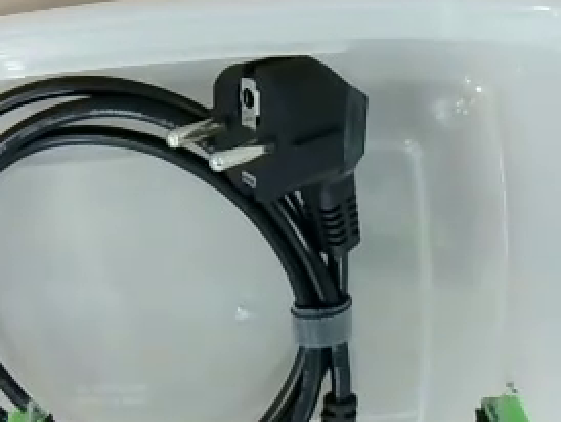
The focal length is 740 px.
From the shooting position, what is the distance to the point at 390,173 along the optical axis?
247 millimetres

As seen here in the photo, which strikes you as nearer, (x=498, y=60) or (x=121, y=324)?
(x=498, y=60)

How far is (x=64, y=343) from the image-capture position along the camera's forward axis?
27.5cm

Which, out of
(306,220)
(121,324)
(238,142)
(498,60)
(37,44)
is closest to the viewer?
(37,44)

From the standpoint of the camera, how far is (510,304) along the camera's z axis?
0.264 metres

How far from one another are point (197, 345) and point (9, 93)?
0.372 feet

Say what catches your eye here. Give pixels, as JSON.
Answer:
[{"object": "cable", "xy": [310, 328]}, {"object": "clear plastic bin", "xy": [230, 9]}]

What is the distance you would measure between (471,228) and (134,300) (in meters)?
0.124

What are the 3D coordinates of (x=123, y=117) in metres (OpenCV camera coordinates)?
(-0.051, -0.031, 0.239)

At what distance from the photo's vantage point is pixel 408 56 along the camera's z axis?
0.234m

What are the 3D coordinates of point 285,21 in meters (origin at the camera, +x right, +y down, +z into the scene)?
(0.001, -0.034, 0.132)

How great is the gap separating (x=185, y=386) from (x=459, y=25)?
190mm

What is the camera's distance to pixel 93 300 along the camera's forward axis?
26.8cm

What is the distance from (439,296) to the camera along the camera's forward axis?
260mm

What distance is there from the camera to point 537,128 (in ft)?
0.800

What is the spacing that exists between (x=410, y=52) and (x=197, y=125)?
7.4 centimetres

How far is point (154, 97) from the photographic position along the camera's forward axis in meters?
0.221

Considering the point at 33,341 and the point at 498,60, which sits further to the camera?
the point at 33,341
